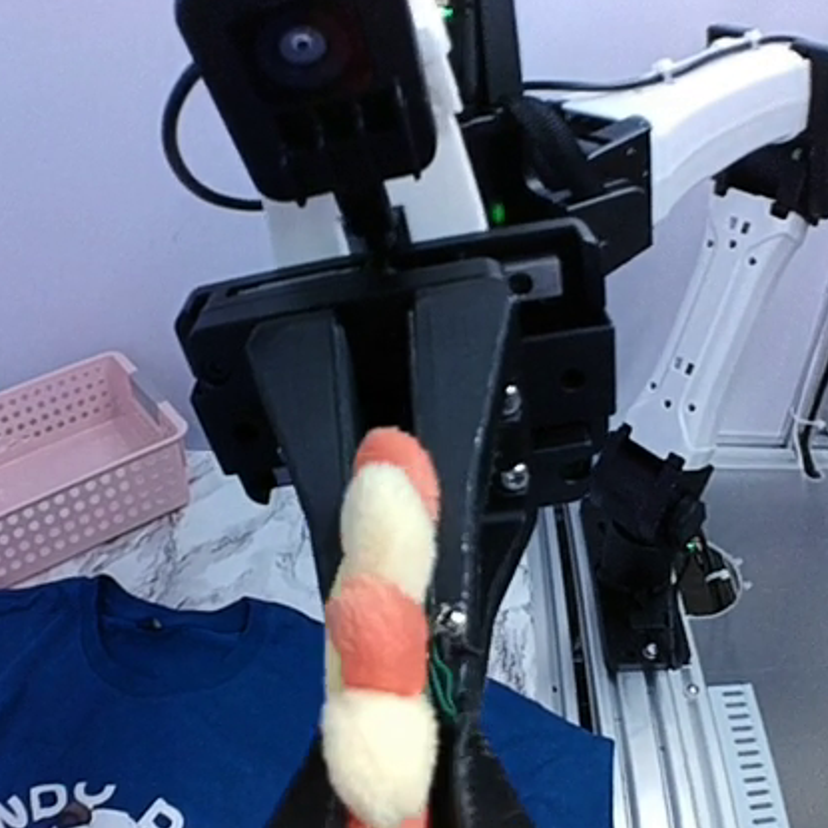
**Question:** left/right + up/down from the gripper's centerline to the brooch at 376,665
**Answer:** left: 0.003 m, up: 0.035 m

